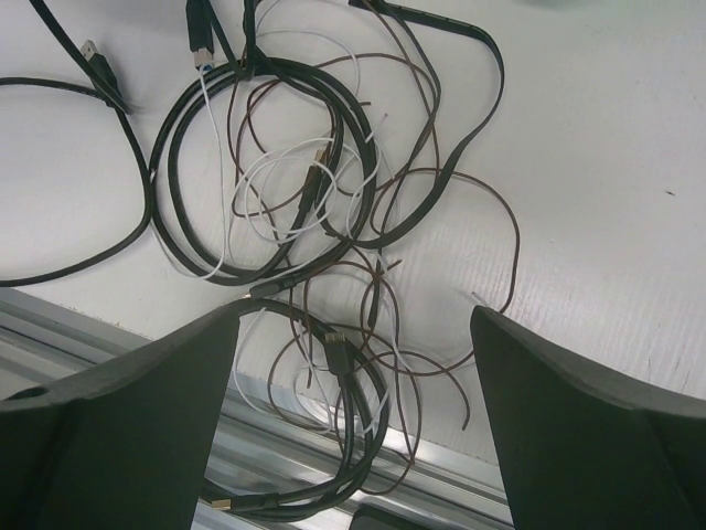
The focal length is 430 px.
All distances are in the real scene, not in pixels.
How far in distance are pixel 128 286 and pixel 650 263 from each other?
33.2 centimetres

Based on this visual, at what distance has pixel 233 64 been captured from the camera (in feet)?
0.954

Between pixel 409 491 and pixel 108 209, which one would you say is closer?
pixel 409 491

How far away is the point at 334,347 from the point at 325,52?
0.633ft

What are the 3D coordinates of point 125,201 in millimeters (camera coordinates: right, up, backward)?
(-162, 49, -303)

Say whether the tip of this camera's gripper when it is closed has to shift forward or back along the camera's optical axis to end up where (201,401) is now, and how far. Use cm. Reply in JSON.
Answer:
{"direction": "back", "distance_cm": 3.2}

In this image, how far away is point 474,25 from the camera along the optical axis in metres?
0.269

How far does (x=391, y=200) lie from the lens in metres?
0.271

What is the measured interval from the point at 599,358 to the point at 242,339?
0.716 ft

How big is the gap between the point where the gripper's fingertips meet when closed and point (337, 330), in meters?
0.125

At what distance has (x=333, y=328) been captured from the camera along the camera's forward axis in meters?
0.264

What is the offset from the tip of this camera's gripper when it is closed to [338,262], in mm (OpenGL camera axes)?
(-8, 22, -95)

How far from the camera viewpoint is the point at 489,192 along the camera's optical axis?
261 mm

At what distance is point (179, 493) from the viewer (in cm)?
10.4

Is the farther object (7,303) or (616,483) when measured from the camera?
(7,303)

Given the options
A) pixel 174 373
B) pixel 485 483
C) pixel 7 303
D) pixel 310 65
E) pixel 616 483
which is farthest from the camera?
pixel 7 303

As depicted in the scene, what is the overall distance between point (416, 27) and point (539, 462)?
0.269m

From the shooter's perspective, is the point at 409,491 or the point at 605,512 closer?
the point at 605,512

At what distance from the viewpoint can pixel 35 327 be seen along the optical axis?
311 mm

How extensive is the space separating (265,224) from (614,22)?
24.7 cm

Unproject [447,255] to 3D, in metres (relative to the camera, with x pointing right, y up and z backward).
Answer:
(0.057, 0.009, -0.263)

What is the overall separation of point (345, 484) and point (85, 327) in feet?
0.694

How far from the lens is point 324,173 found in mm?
277

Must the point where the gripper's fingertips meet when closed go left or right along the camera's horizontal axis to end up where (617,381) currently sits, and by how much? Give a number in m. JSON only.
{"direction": "right", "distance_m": 0.053}

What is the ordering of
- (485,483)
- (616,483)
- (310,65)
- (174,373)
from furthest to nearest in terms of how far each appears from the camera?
(310,65)
(485,483)
(174,373)
(616,483)

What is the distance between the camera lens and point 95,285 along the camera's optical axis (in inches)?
11.95

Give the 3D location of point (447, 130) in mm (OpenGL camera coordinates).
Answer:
(58, 87, -268)
